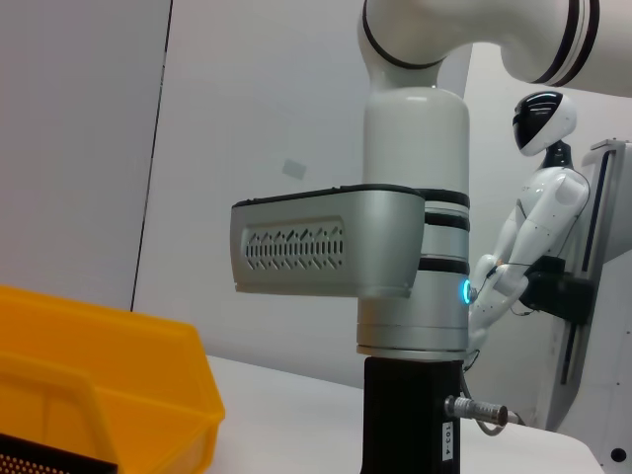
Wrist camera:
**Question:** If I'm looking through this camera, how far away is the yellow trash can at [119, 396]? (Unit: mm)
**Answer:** 460mm.

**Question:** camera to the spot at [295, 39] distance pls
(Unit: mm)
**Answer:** 786mm.

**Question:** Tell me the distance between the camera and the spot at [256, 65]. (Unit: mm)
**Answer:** 797mm.

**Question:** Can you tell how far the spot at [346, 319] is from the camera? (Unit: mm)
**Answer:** 798mm.

